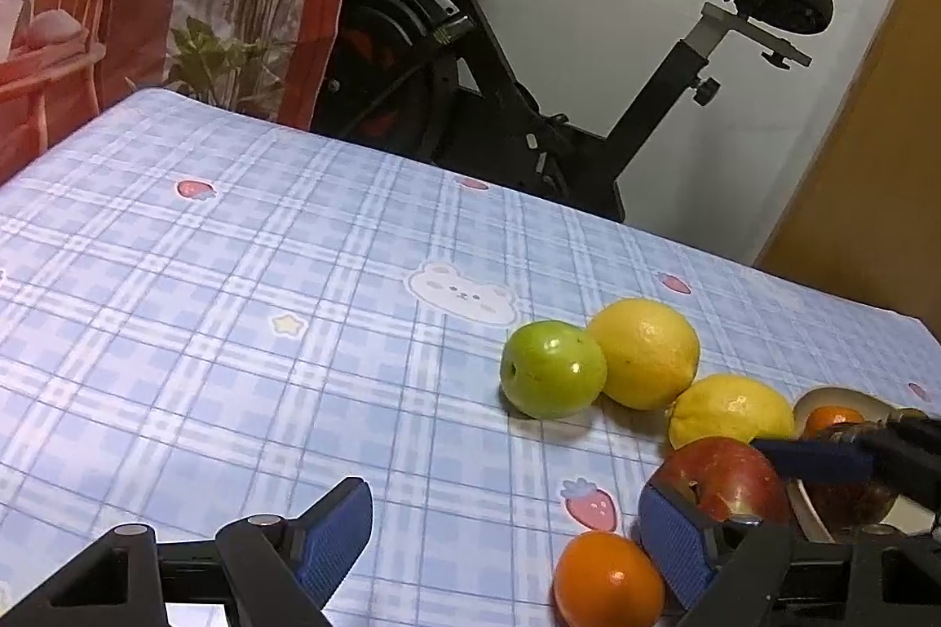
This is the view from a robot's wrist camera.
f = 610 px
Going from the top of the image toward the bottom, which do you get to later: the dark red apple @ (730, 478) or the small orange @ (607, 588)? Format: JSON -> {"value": "the small orange"}
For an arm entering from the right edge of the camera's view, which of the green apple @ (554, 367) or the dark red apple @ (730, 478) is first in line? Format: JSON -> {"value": "the dark red apple"}
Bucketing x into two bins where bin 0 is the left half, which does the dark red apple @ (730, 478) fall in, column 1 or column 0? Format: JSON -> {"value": "column 1"}
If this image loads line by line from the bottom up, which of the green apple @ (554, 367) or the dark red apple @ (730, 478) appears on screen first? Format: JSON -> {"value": "the dark red apple"}
